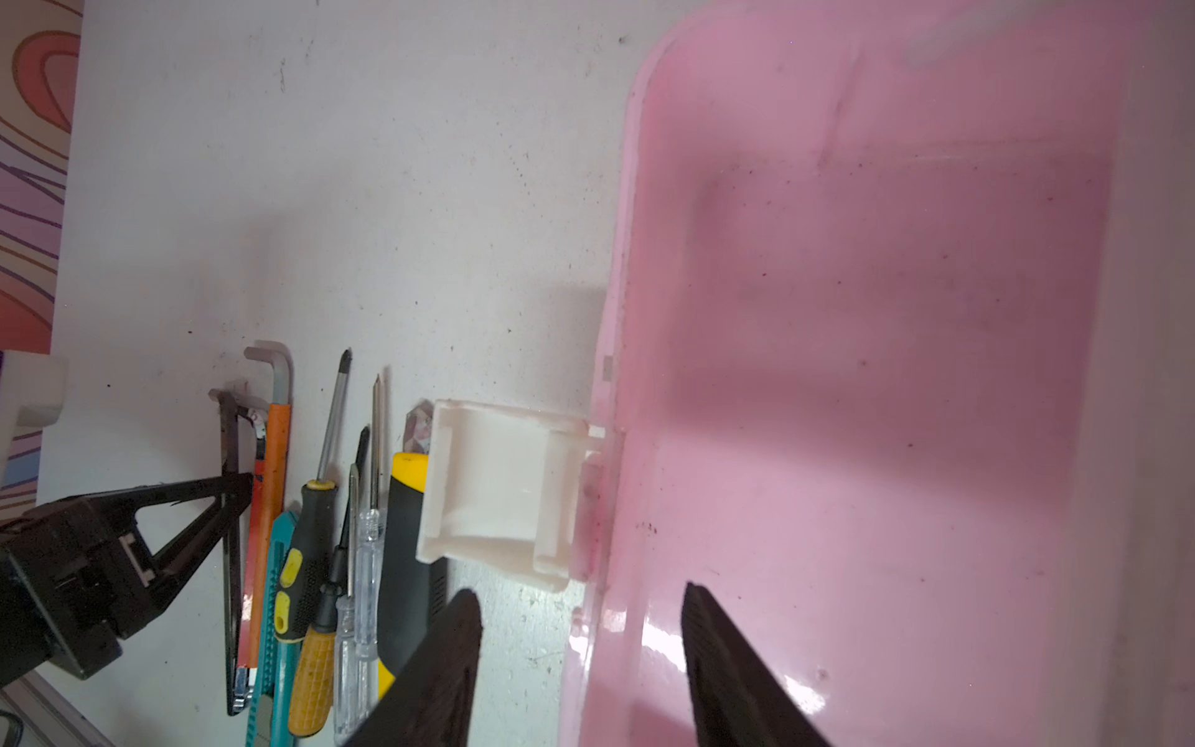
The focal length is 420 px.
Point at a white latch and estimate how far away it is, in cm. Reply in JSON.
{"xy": [497, 492], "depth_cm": 13.5}
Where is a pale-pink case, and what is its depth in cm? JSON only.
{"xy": [872, 324], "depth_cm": 15.1}
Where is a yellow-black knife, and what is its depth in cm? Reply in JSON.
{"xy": [404, 549], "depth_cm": 21.6}
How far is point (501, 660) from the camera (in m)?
0.207
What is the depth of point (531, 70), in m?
0.212
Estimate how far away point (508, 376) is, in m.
0.211
